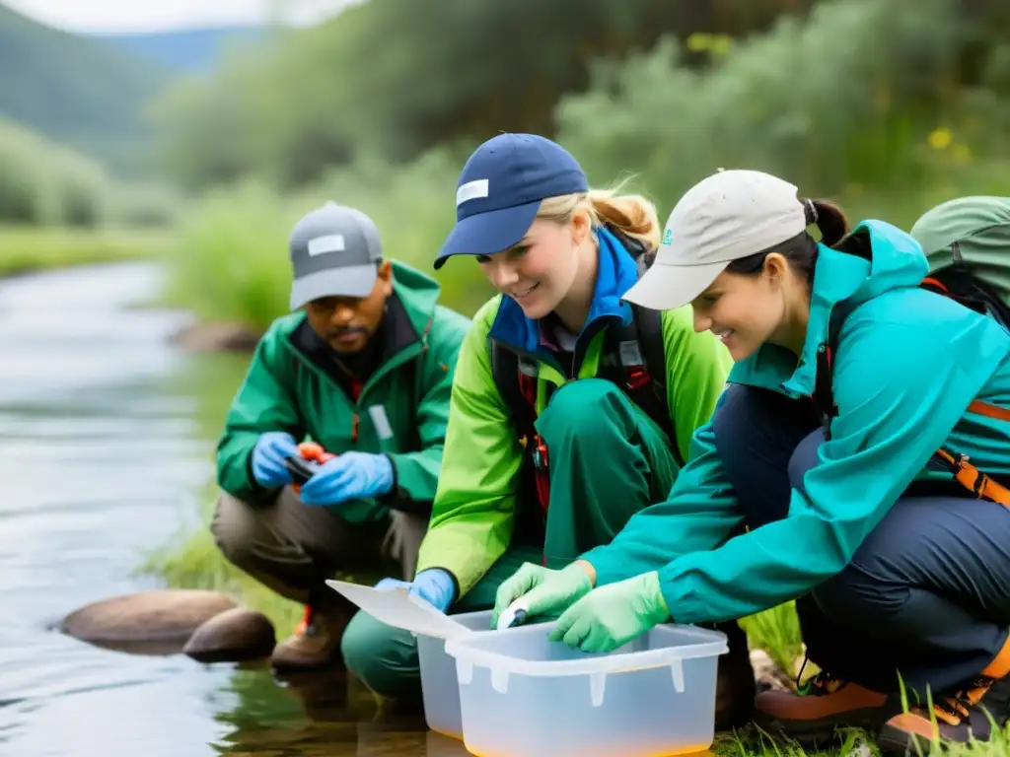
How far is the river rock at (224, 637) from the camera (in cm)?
399.8
